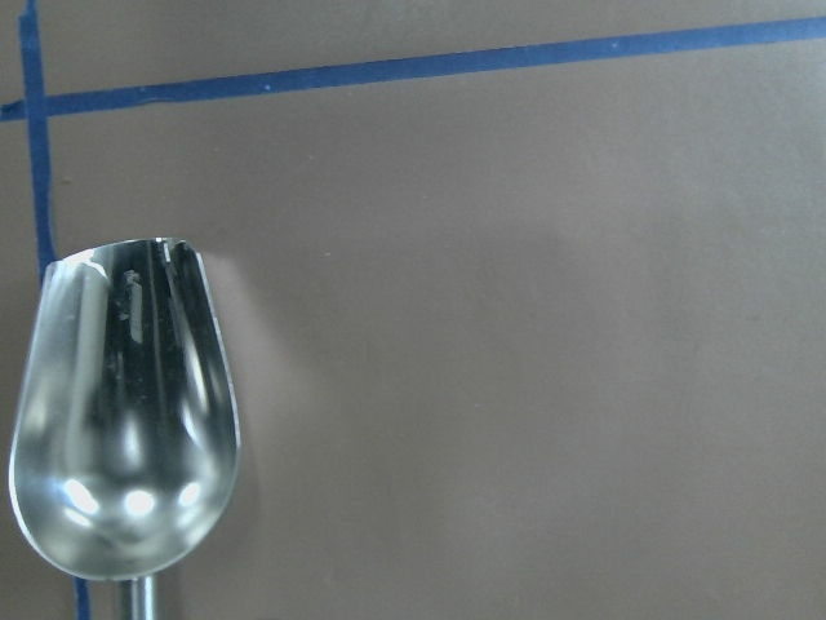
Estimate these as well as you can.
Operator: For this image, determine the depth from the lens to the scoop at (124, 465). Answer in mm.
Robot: approximately 263 mm
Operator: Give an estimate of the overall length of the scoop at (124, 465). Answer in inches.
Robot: approximately 6.2 in
